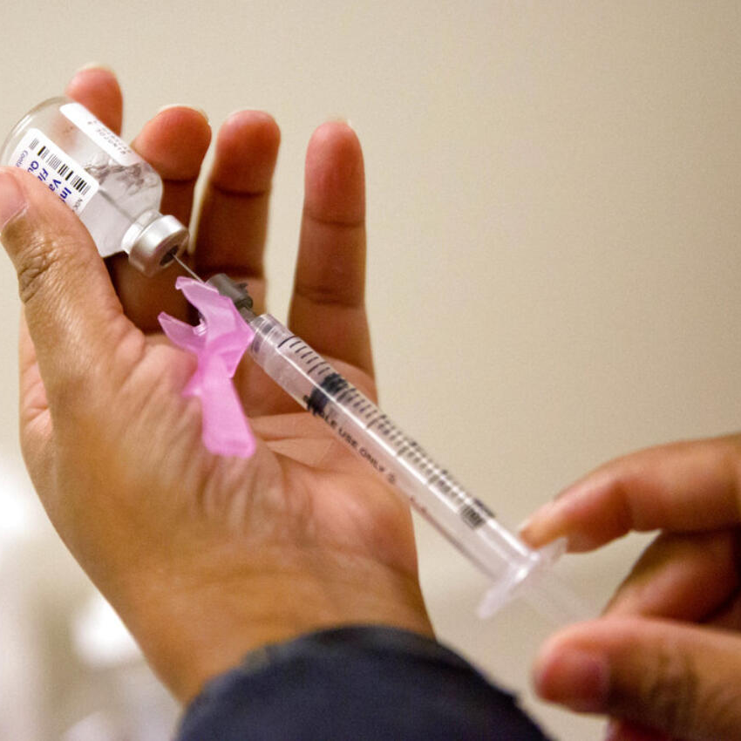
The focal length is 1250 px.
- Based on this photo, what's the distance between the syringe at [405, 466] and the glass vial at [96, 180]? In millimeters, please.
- 92 millimeters
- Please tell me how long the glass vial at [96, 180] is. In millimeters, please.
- 45 millimeters
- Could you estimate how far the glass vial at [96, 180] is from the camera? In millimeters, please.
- 272 millimeters
